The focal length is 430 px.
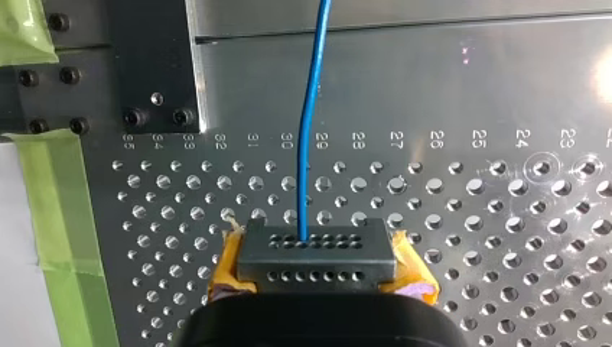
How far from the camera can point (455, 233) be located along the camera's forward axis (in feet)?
0.768

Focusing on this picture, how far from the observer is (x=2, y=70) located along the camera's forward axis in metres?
0.272

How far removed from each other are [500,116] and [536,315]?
0.111 meters

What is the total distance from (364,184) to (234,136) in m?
0.079

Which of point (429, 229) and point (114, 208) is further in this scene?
point (114, 208)

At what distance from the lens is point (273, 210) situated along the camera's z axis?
0.837 feet

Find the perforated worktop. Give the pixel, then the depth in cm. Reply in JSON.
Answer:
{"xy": [505, 239], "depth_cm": 22.9}

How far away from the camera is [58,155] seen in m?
0.279

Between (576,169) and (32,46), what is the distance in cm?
30.7

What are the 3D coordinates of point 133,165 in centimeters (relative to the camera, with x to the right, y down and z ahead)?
(-10.7, -1.2, 26.8)

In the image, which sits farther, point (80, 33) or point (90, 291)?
point (90, 291)

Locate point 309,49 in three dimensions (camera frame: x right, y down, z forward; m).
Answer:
(0.001, -0.070, 0.225)

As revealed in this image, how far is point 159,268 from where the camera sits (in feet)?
0.937

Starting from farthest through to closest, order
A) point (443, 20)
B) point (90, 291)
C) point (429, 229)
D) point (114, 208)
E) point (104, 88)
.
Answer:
1. point (90, 291)
2. point (114, 208)
3. point (104, 88)
4. point (429, 229)
5. point (443, 20)

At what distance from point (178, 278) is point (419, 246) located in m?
0.155

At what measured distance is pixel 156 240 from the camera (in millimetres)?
280

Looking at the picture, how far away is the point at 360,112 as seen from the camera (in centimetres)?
22.8

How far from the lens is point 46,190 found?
0.947 feet
